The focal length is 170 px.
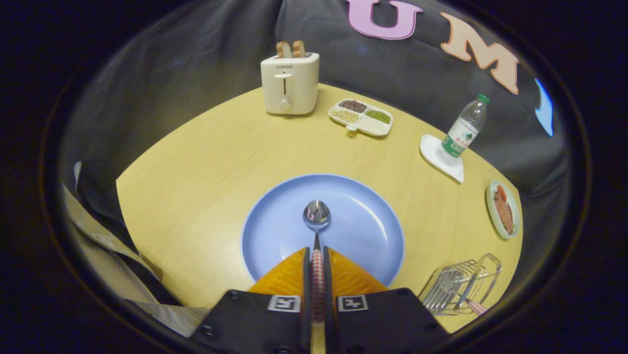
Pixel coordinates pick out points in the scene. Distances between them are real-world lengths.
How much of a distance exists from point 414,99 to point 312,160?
0.53m

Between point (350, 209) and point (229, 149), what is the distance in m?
0.28

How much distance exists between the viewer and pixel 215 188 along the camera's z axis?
265mm

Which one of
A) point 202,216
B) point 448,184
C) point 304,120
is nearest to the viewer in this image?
point 202,216

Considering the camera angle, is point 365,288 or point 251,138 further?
point 251,138

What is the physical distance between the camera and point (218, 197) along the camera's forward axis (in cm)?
25.5

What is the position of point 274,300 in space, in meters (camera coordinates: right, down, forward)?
(-0.020, 0.068, 0.060)

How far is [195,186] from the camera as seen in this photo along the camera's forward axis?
26.5cm

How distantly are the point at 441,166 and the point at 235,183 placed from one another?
443mm

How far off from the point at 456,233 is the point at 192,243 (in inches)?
18.11

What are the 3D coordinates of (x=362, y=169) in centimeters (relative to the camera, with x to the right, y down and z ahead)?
(8.9, -1.7, 31.1)

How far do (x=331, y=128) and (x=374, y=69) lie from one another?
0.41 metres

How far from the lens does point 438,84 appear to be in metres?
0.40

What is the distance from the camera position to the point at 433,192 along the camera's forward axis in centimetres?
28.7

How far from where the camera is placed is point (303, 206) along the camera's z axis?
24.0 centimetres

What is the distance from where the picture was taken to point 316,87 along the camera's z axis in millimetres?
414

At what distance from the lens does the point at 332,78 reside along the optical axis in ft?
2.13

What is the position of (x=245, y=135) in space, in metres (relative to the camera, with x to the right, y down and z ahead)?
(-0.155, -0.109, 0.358)

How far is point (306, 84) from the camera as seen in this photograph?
0.34m

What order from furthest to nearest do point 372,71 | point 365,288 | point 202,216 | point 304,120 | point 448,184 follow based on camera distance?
1. point 372,71
2. point 304,120
3. point 448,184
4. point 202,216
5. point 365,288

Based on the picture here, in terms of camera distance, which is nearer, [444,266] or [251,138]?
[444,266]

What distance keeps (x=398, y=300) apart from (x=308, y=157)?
294mm

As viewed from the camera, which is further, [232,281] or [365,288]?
[232,281]
